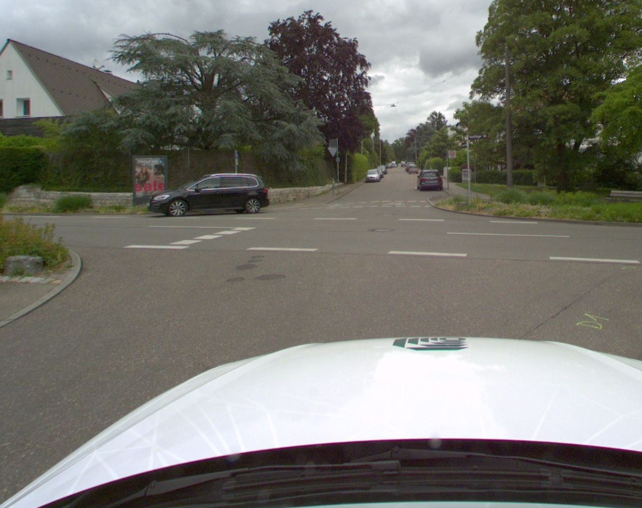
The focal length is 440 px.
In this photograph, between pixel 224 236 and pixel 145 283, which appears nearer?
pixel 145 283

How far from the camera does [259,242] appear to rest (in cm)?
1053

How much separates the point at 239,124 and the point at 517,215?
1672cm

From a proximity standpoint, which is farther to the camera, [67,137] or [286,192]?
[286,192]

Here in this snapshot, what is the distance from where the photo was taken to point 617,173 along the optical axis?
28057mm

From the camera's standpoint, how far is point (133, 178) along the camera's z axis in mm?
22469

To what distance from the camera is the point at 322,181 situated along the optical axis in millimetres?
38821

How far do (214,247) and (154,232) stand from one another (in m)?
3.87

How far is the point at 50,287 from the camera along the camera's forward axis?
7496 mm

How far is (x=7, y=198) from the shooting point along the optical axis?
901 inches

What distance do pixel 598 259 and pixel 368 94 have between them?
39973 mm

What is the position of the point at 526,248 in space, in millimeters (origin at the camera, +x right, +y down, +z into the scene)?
(4039, -40, 8239)

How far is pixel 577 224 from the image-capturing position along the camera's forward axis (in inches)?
490

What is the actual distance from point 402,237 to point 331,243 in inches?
69.8

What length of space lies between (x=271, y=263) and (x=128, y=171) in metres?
20.8

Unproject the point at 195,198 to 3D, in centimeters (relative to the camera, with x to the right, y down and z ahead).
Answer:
(-459, -221, 1854)

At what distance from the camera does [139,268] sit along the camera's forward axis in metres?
8.42

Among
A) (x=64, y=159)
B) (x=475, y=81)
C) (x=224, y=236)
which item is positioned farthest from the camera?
(x=475, y=81)

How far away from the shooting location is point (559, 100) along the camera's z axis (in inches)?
992

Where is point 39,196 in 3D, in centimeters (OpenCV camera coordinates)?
(-1325, -308, 2528)

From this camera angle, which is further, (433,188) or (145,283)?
(433,188)

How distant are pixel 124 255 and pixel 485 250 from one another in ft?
23.0

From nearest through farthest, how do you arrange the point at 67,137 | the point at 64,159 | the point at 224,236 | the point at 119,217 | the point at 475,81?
1. the point at 224,236
2. the point at 119,217
3. the point at 67,137
4. the point at 64,159
5. the point at 475,81
